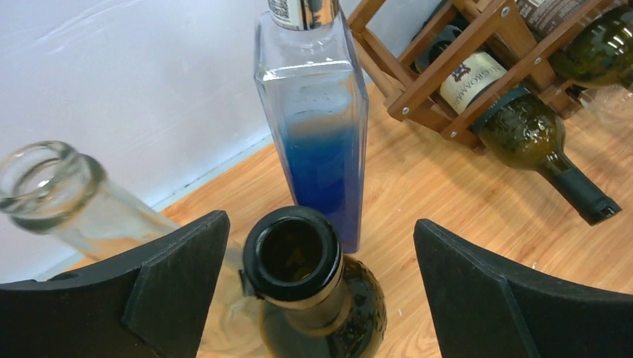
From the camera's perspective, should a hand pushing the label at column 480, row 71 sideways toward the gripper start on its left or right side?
right
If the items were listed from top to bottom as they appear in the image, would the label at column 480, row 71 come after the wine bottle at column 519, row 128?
no
